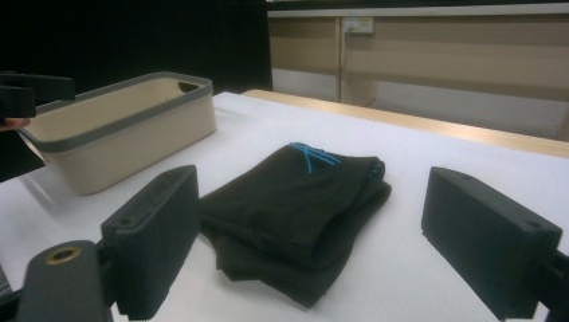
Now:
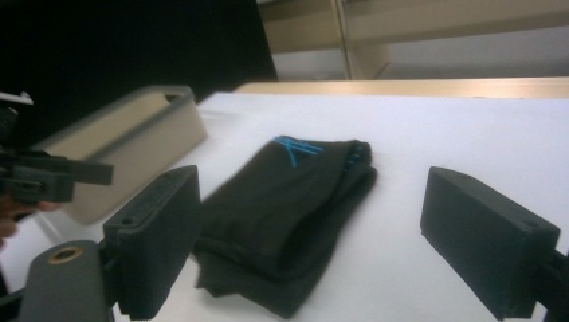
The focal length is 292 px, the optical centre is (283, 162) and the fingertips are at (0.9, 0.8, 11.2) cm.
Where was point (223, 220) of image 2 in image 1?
[248, 209]
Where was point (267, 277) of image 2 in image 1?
[295, 266]
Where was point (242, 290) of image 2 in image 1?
[265, 276]
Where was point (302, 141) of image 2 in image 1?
[321, 151]
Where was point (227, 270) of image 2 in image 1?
[250, 255]
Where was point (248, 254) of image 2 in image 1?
[277, 242]
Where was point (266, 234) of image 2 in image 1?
[299, 225]
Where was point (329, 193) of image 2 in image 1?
[352, 200]
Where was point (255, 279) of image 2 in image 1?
[281, 267]
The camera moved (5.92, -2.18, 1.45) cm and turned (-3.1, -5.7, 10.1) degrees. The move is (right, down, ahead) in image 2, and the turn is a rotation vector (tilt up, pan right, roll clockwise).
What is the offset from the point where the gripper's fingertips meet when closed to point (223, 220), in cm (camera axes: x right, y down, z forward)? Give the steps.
Same point in image 1: (248, 209)
Lens distortion: small
Corrected for the turn = (248, 209) rotated by (3.1, 5.7, -10.1) degrees = (284, 196)
Shift in x = 284 − 223 = 61 px
Pixels from centre = 284 − 283 = 1 px
Depth = (focal length × move right − pixels from centre × move ahead) / shift = (292 × 5.92 − 1 × 1.45) / 61 = (1728.64 − 1.45) / 61 = 1727.19 / 61 = 28.3 cm
Right of the camera = (x − centre x) × depth / focal length = (223 − 283) × 28.3 / 292 = -5.8 cm
Down from the camera = (y − centre y) × depth / focal length = (220 − 162) × 28.3 / 292 = 5.6 cm
From the fingertips = (right, down, depth) − fingertips = (-5.8, 5.6, 28.3) − (0.9, 0.8, 11.2) = (-6.7, 4.8, 17.1) cm
Would closing now pinch that exact spot? no
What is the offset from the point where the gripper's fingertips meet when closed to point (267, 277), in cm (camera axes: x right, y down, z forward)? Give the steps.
Same point in image 1: (295, 266)
Lens distortion: small
Corrected for the turn = (295, 266) rotated by (3.1, 5.7, -10.1) degrees = (340, 243)
Shift in x = 340 − 267 = 73 px
Pixels from centre = 340 − 283 = 57 px
Depth = (focal length × move right − pixels from centre × move ahead) / shift = (292 × 5.92 − 57 × 1.45) / 73 = (1728.64 − 82.65) / 73 = 1645.99 / 73 = 22.5 cm
Right of the camera = (x − centre x) × depth / focal length = (267 − 283) × 22.5 / 292 = -1.2 cm
Down from the camera = (y − centre y) × depth / focal length = (277 − 162) × 22.5 / 292 = 8.9 cm
From the fingertips = (right, down, depth) − fingertips = (-1.2, 8.9, 22.5) − (0.9, 0.8, 11.2) = (-2.1, 8.1, 11.3) cm
Would closing now pinch that exact spot? no
